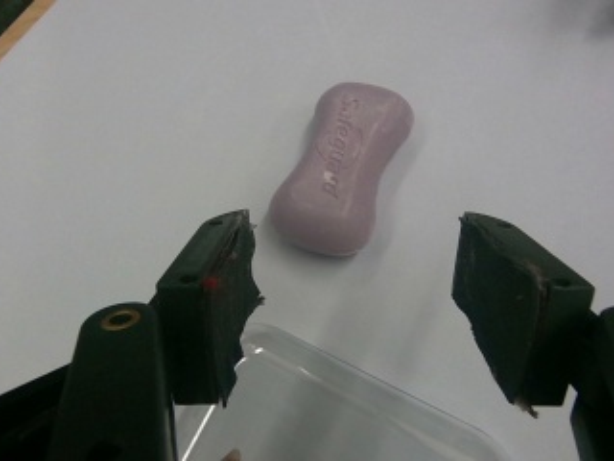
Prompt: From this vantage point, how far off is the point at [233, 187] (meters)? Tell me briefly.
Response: The distance from the camera to the point at [233, 187] is 0.23 m.

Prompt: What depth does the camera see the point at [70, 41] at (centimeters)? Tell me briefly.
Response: Along the camera's viewing axis, the point at [70, 41] is 31 cm out.

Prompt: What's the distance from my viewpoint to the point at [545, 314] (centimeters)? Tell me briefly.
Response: The point at [545, 314] appears at a camera distance of 7 cm.

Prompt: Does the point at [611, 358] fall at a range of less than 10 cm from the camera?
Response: yep

